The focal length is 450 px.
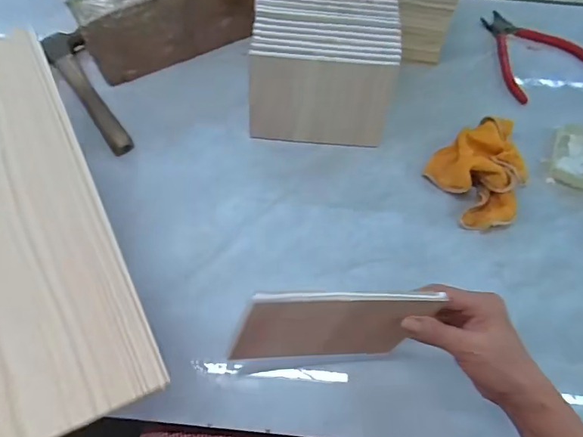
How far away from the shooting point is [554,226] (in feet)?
1.688

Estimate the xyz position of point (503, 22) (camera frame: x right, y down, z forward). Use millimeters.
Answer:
(287, -264, 638)

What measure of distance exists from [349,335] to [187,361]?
6.66 inches

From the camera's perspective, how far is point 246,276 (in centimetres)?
47.4

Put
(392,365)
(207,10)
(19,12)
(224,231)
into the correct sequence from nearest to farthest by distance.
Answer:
(392,365)
(224,231)
(207,10)
(19,12)

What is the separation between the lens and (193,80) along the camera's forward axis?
0.577m

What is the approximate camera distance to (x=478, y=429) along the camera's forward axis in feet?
1.351

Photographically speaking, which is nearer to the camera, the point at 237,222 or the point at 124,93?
the point at 237,222

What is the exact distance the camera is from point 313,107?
1.681 feet

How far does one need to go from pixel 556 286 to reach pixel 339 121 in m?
0.294

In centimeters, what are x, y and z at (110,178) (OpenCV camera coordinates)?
(-20.6, -4.5, 50.9)

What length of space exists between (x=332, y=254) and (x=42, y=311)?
0.928 ft

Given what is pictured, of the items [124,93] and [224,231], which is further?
[124,93]

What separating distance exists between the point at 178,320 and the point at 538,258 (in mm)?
391

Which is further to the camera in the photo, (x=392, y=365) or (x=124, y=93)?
(x=124, y=93)

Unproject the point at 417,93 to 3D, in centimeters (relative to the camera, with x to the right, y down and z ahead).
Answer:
(15.6, -15.4, 57.5)

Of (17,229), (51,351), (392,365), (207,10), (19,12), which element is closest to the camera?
(51,351)

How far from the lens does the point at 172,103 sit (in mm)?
562

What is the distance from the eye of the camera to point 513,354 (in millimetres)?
345

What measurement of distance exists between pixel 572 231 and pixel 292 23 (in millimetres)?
388

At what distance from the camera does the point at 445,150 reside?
0.536 metres

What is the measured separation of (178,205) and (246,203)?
0.077m

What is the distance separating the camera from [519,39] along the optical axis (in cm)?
62.8
